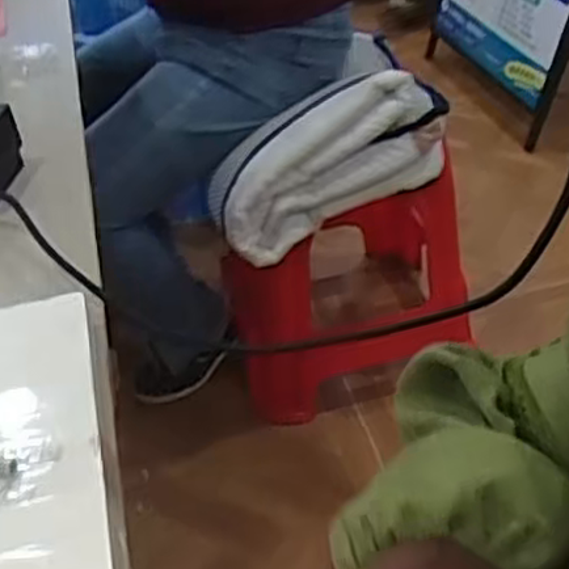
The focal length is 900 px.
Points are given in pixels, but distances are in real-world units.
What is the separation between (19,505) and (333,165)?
2.668ft

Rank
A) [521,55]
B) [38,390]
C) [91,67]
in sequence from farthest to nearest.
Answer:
[521,55], [91,67], [38,390]

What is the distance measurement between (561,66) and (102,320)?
164.9cm

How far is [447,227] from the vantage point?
5.335 feet

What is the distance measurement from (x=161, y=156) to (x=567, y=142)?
1.19m

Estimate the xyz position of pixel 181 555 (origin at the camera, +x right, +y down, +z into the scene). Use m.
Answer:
(-0.139, 0.368, 1.237)

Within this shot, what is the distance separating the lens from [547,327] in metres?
1.60

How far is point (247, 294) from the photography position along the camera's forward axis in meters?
1.58

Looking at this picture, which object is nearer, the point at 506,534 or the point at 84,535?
the point at 506,534

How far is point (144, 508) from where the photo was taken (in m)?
1.32

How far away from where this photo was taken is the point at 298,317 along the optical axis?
1.64 metres

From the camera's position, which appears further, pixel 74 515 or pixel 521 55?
pixel 521 55

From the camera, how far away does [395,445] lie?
1.34m

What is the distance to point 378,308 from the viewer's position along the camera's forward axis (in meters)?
1.64

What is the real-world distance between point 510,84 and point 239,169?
1.12 m

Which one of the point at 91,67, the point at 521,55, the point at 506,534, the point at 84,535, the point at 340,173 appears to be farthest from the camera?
the point at 521,55

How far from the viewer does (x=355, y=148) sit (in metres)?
1.15

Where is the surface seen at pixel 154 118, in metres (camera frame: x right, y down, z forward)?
(-0.167, -0.213, 1.166)

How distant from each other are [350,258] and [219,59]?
0.66 metres

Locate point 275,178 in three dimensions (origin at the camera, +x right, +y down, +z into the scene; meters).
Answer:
(-0.010, -0.133, 1.141)

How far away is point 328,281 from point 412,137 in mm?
628

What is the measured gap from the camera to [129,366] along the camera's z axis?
4.766 ft

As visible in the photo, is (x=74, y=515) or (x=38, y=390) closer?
(x=74, y=515)
